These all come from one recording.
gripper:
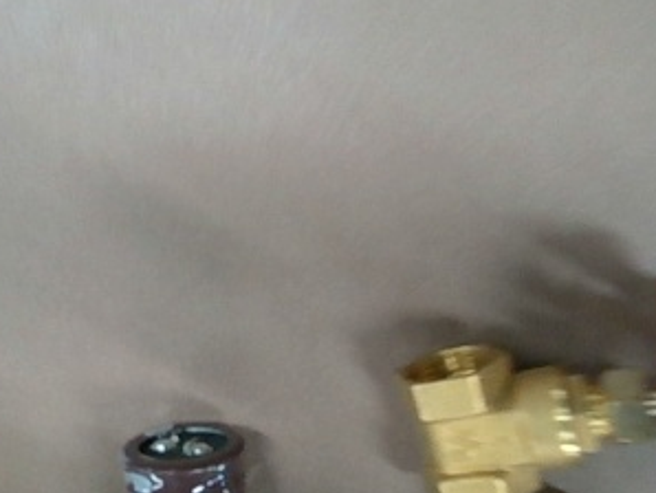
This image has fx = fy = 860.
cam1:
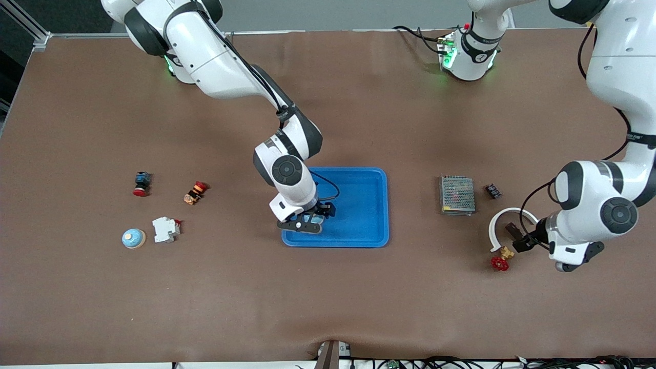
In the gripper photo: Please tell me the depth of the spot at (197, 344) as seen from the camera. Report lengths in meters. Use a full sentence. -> As far as I can tell, the spot at (197, 344) is 0.210 metres from the camera.
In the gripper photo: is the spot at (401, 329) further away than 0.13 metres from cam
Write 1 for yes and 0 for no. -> 1
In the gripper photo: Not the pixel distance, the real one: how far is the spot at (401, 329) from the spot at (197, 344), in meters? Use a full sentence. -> Measured point to point, the spot at (401, 329) and the spot at (197, 344) are 0.051 metres apart.
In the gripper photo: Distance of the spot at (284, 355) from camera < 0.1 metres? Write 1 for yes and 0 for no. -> 0
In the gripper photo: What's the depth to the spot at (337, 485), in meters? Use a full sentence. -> Measured from the camera, the spot at (337, 485) is 0.216 metres away.
